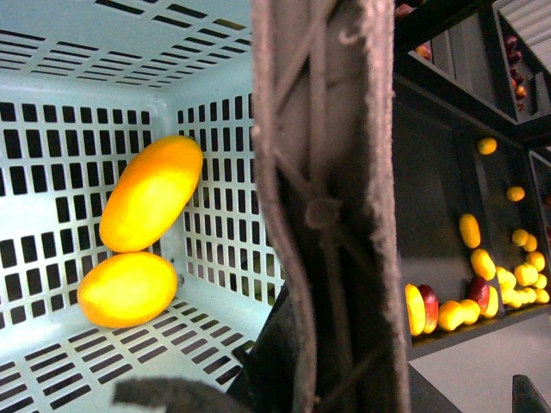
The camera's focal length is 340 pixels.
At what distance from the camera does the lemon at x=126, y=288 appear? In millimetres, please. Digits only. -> 275
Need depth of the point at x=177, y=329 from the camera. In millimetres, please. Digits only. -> 295
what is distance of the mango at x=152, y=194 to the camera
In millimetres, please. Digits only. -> 271
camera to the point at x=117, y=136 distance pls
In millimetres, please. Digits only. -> 308
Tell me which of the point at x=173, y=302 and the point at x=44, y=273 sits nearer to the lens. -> point at x=44, y=273
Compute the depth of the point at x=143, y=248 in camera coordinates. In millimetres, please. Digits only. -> 294
